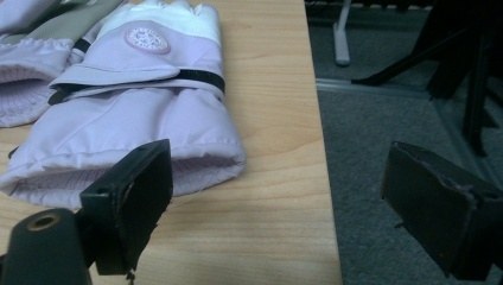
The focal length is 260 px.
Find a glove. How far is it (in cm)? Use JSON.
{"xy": [140, 96], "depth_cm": 13.8}
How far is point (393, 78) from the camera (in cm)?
127.6
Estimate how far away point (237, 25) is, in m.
0.29
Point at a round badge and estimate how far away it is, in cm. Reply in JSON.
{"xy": [144, 38], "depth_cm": 18.2}
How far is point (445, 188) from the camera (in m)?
0.07
